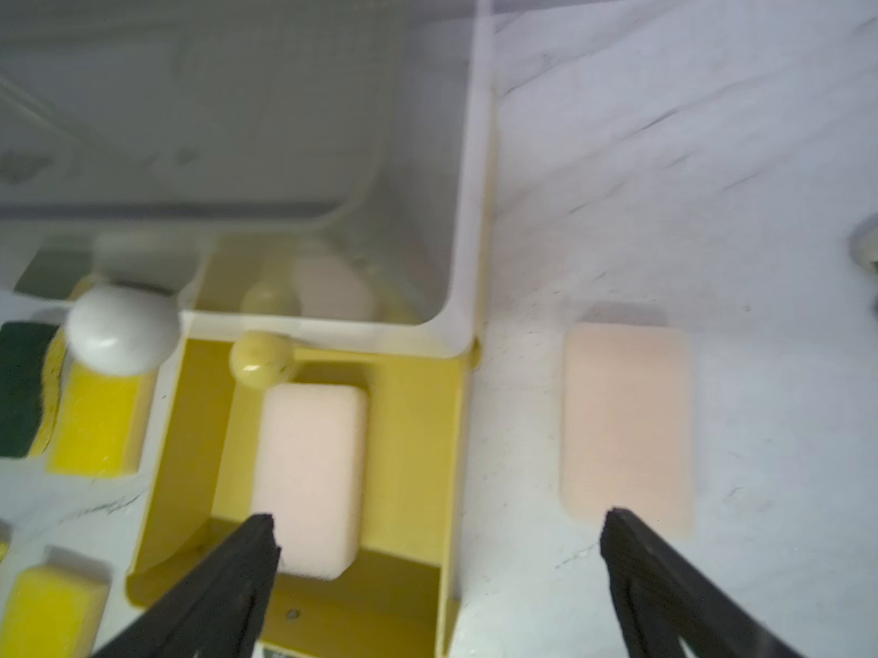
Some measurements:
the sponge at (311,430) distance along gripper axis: 12.9 cm
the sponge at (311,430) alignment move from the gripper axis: 8.5 cm to the left and 8.5 cm down
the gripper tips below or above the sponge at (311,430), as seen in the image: below
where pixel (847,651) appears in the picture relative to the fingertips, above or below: below
